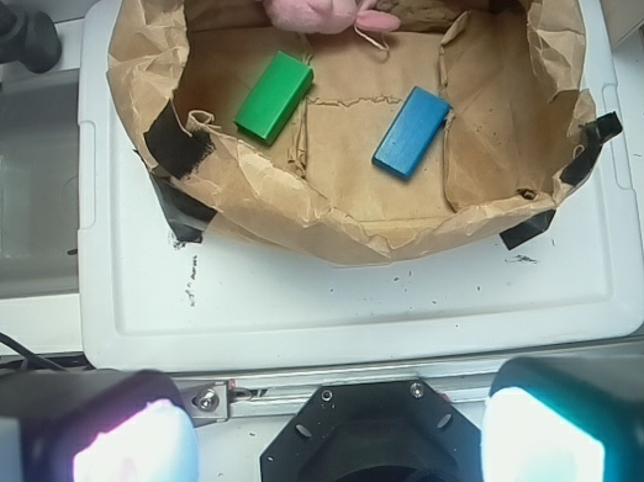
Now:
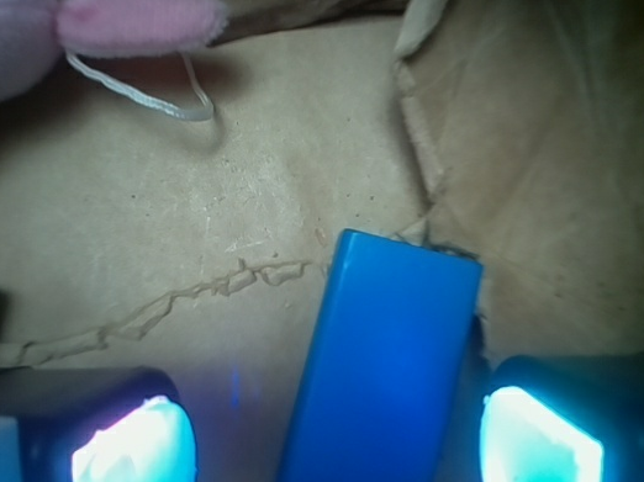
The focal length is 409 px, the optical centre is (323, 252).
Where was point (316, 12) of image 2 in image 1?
[423, 29]
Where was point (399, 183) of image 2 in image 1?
[435, 84]
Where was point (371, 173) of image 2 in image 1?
[427, 80]
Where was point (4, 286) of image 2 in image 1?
[313, 82]
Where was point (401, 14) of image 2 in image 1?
[445, 32]
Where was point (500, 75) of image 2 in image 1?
[475, 59]
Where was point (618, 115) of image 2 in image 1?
[514, 79]
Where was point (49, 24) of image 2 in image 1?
[354, 15]
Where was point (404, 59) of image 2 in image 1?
[442, 45]
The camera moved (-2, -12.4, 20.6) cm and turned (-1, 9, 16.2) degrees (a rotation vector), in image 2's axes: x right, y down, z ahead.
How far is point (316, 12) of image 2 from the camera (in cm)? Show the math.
In image 1: (423, 29)
Lens distortion: too large to triangulate
Estimated depth ≈ 9.2 cm
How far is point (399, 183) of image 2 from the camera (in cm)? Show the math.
In image 1: (435, 84)
Lens distortion: small
Corrected for the turn = (435, 84) rotated by (1, -9, -16.2) degrees = (319, 64)
Disparity in y = 64 − 183 = -119 px
Pixels from centre = 64 − 252 = -188 px
Depth = (focal length × move down − pixels from centre × move ahead) ÷ disparity = (409 × (-12.4) − (-188) × 20.6) ÷ (-119) = (-5071.6 − (-3872.8)) ÷ (-119) = -1198.8 ÷ (-119) = 10.1 cm
